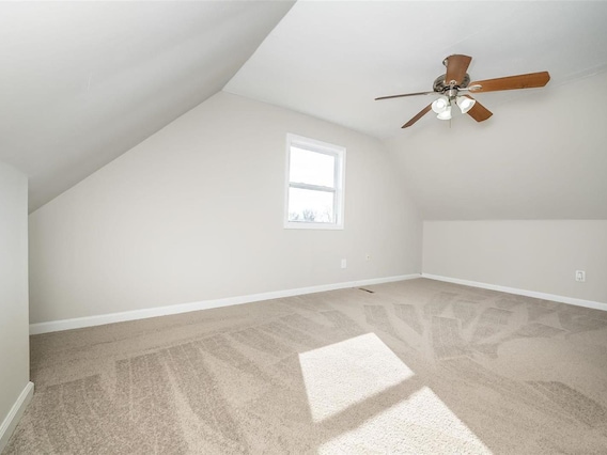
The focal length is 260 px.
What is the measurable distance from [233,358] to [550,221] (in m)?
4.40

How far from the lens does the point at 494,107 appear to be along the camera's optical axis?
2.86 metres

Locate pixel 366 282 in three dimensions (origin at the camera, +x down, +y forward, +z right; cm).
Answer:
(89, 415, 103)

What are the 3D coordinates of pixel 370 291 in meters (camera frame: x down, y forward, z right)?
(0.93, 3.74, 0.99)

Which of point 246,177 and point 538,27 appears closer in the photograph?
point 538,27

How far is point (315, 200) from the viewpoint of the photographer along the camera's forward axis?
3.80 m

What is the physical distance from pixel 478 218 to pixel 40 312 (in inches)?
216

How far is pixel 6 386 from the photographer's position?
114 cm

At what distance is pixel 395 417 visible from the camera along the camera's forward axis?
1.22 m

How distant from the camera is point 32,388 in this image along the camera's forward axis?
1.39 meters

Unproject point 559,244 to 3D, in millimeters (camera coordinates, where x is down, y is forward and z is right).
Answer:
(225, 3388, 3518)

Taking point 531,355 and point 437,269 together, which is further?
point 437,269

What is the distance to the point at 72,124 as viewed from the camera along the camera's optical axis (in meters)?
1.26

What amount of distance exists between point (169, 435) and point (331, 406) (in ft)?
2.42

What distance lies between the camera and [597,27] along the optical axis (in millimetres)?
1752

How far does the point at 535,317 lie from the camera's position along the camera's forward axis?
2643 mm

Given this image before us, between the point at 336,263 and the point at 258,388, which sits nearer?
the point at 258,388

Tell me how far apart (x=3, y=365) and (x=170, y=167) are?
1969mm

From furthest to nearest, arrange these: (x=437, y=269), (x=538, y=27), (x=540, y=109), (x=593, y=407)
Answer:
(x=437, y=269) → (x=540, y=109) → (x=538, y=27) → (x=593, y=407)

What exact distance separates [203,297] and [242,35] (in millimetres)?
2400

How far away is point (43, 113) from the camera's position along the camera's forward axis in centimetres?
100

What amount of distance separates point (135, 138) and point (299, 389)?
7.60 feet

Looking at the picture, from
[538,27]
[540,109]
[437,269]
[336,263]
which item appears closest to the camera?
[538,27]
